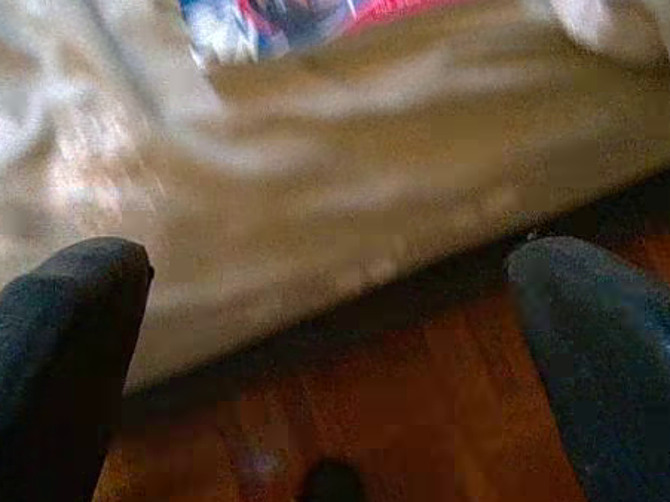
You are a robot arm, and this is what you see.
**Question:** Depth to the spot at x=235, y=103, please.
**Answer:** About 10.6 in.

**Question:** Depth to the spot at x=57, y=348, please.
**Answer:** About 2.5 in.

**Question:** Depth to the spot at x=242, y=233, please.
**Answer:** About 11.3 in.

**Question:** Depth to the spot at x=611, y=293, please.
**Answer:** About 3.1 in.

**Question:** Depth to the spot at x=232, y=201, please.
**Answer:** About 10.9 in.

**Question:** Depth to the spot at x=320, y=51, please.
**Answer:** About 10.6 in.

